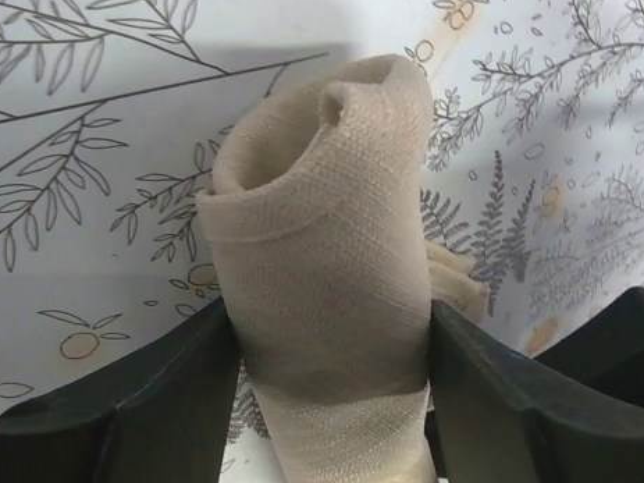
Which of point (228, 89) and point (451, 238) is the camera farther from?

point (451, 238)

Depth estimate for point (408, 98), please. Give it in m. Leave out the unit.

0.111

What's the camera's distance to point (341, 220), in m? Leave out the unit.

0.109

